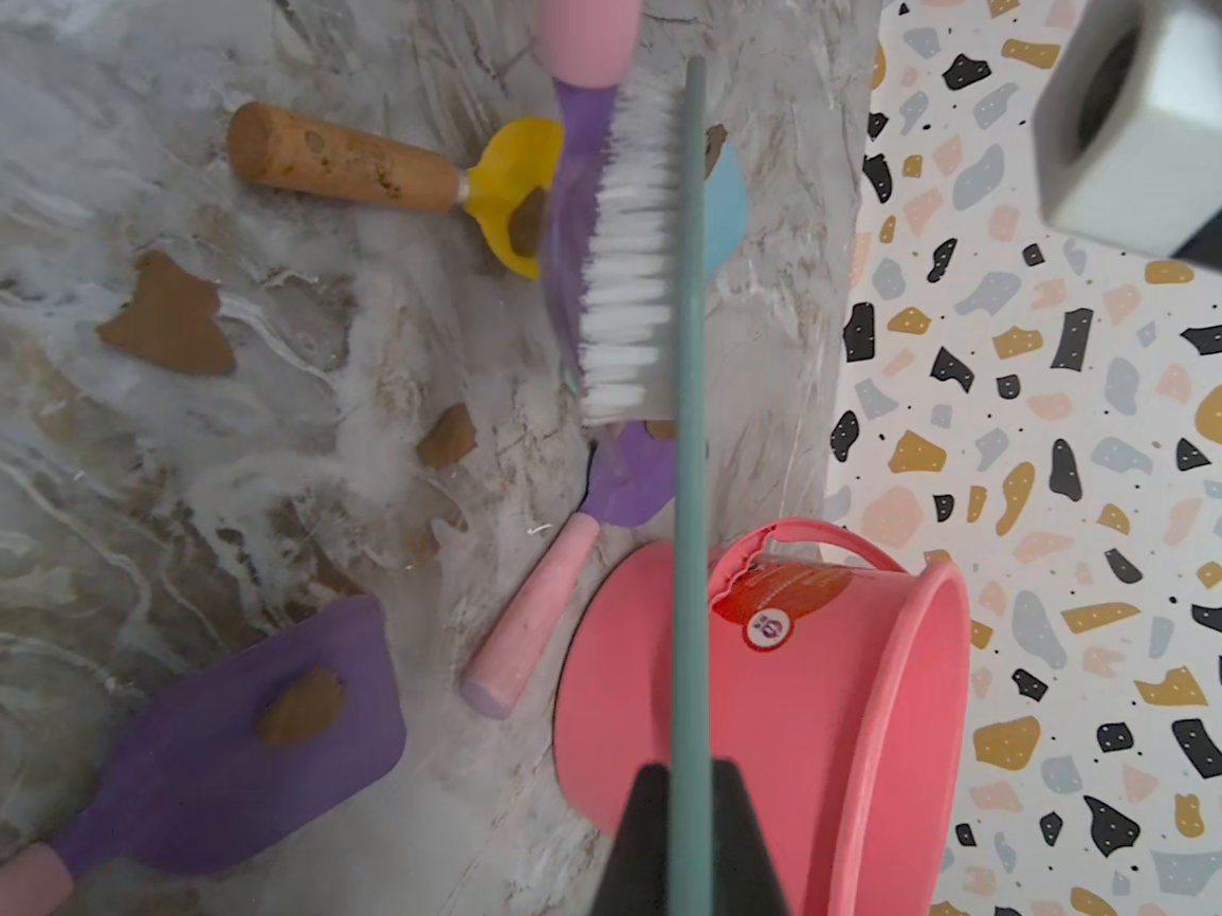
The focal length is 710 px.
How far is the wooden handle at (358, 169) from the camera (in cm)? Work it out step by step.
Physical span ≈ 7.9 cm
Edges: (228, 135), (459, 196)
Span in the image = sqrt((459 - 228)^2 + (196 - 135)^2) = 239 px
Distance = focal length * physical span / span in the image = 710 * 7.9 / 239 = 23.5 cm
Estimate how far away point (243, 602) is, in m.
0.246
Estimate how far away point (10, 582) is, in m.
0.194
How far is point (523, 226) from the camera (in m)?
0.326
